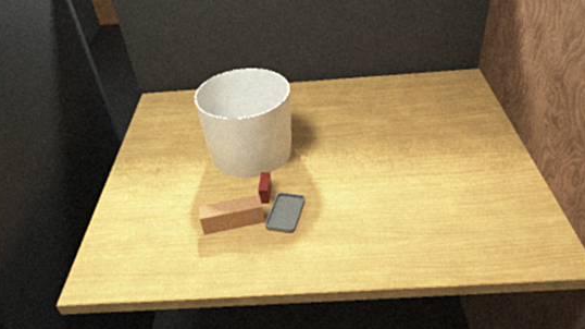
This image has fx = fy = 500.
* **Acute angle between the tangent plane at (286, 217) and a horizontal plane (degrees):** 0 deg
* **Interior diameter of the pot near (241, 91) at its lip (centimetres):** 21.4 centimeters
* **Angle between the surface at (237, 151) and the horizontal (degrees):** 87 deg
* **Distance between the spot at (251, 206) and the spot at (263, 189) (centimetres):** 6.6 centimeters
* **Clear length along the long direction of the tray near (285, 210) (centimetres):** 10.2 centimeters
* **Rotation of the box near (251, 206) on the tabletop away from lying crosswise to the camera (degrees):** 13 deg
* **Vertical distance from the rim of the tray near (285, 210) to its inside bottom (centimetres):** 0.8 centimeters
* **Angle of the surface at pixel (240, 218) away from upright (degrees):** 0 deg
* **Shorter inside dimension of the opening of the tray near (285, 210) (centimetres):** 5.8 centimeters
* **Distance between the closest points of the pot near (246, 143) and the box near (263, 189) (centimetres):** 3.1 centimeters
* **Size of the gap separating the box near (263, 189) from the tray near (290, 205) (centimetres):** 1.3 centimeters
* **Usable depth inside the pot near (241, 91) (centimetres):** 16.9 centimeters
